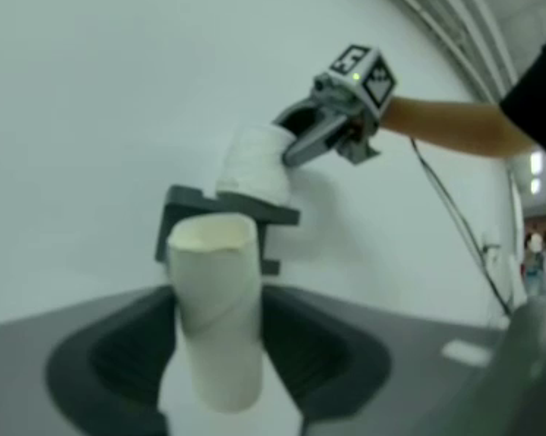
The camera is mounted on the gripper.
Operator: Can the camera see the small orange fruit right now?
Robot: No.
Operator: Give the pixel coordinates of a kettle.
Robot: I can't spot any kettle.
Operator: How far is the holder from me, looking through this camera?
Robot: The holder has a depth from the camera of 22.5 centimeters.
